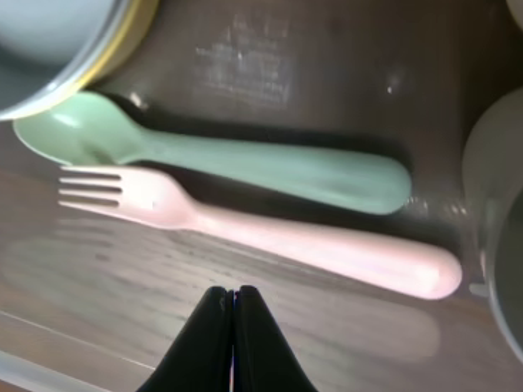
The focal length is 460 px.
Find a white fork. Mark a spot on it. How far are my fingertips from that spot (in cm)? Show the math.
Where the fingertips would meet: at (227, 324), depth ≈ 9.5 cm
White fork: at (138, 194), depth ≈ 19.5 cm
Forward = object depth - fingertip depth = 19.5 - 9.5 = 10.0 cm
Right of the fingertips ≈ -3.7 cm
Down from the fingertips ≈ -1.8 cm
Distance = sqrt(forward^2 + right^2 + down^2) = sqrt(10.0^2 + (-3.7)^2 + (-1.8)^2) = 10.8 cm
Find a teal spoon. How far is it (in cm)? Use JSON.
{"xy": [81, 134], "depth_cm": 19.7}
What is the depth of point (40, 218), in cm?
21.6
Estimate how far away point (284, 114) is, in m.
0.187
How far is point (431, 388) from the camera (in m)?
0.188
